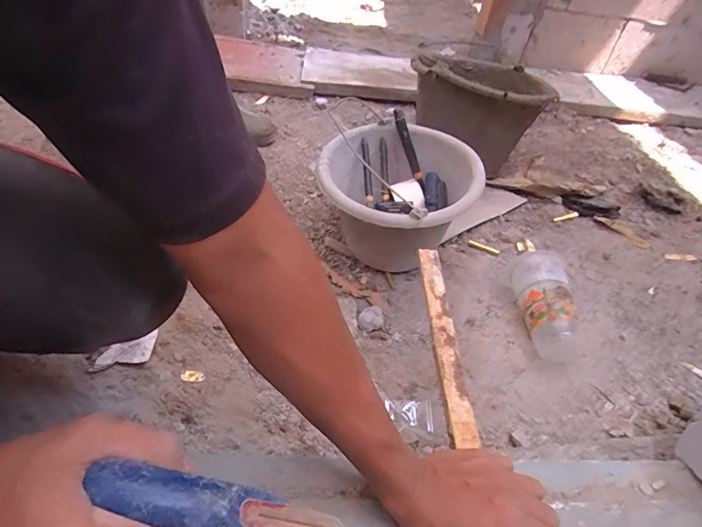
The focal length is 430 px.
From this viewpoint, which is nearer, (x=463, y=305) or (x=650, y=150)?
(x=463, y=305)

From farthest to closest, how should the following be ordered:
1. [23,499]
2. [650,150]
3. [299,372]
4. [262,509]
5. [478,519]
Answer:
[650,150], [478,519], [299,372], [262,509], [23,499]

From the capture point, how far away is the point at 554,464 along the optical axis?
450 mm

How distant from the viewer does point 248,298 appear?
10.92 inches

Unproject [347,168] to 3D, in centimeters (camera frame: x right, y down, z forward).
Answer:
(-0.6, -16.4, 75.0)

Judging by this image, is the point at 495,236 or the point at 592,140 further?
the point at 592,140

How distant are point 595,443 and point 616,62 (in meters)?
1.415

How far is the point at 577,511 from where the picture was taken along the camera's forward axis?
1.334 ft

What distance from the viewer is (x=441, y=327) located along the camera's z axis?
50.6 cm

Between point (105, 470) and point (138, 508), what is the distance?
25 millimetres

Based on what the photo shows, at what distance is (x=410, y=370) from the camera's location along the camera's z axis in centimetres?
60.1

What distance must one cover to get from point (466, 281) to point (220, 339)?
398 mm

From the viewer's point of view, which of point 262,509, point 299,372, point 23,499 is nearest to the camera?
point 23,499

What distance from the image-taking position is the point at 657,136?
1.211 metres

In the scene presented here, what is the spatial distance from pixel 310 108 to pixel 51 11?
106.8cm

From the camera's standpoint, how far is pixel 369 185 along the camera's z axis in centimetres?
73.2

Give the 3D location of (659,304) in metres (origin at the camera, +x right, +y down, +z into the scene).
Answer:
(0.514, 0.068, 0.729)

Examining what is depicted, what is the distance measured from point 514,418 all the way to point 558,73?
1293 millimetres

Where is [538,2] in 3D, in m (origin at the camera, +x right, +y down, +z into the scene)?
(0.601, -0.837, 1.397)

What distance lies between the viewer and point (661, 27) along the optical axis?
1297 millimetres

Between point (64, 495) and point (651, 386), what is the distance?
70.2cm

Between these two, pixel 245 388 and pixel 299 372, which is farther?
pixel 245 388

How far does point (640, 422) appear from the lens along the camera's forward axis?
22.49 inches
